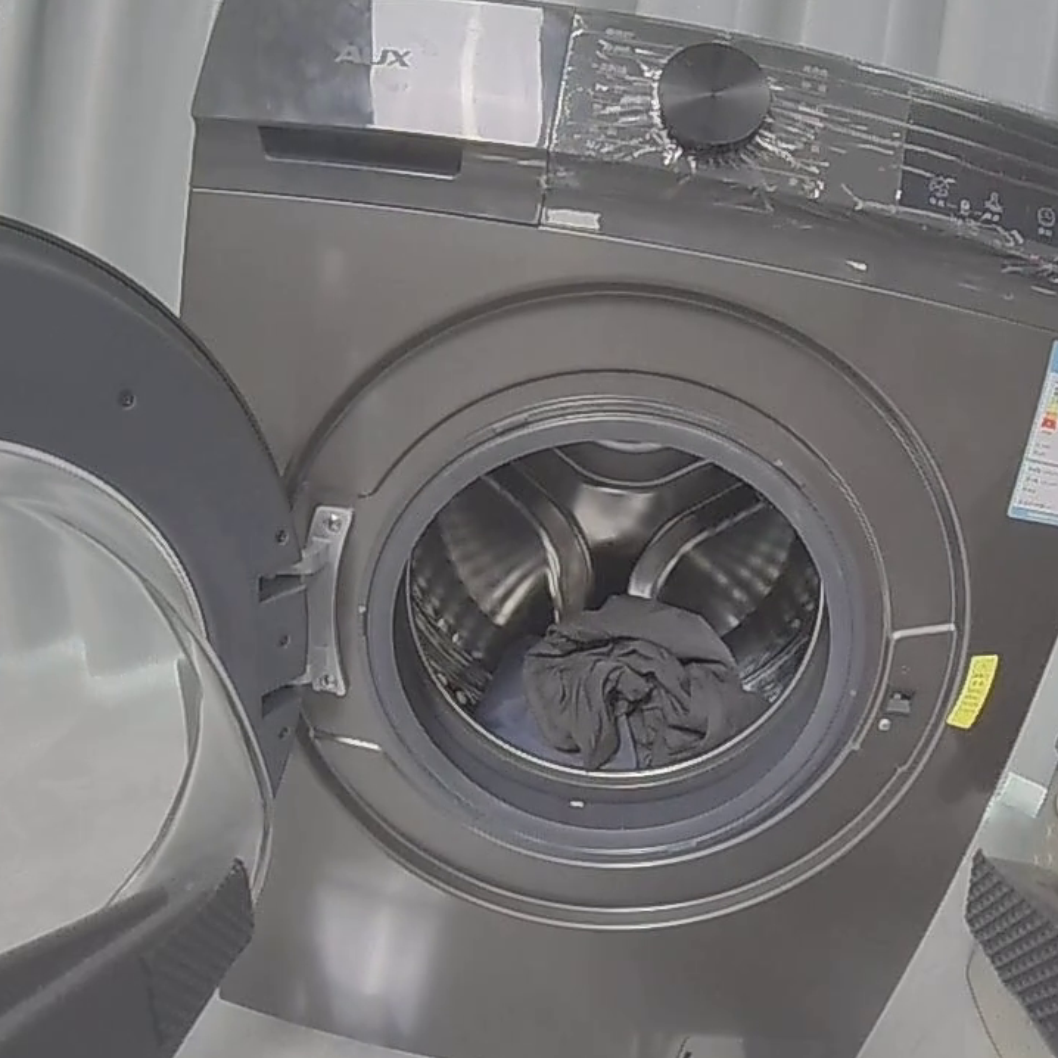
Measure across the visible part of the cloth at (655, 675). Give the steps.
Real size ≈ 17.4 cm
Endpoints: (536, 727), (725, 646)
Size in the image = sqrt((725 - 536)^2 + (727 - 646)^2) = 206 px
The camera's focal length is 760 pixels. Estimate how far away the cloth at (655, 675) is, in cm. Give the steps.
Distance = focal length * real size / size in the image = 760 * 17.4 / 206 = 64.2 cm
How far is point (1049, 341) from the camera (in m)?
0.409
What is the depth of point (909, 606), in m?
0.469
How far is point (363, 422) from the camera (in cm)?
45.4
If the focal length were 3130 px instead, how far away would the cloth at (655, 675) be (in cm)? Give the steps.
Distance = focal length * real size / size in the image = 3130 * 17.4 / 206 = 264.4 cm
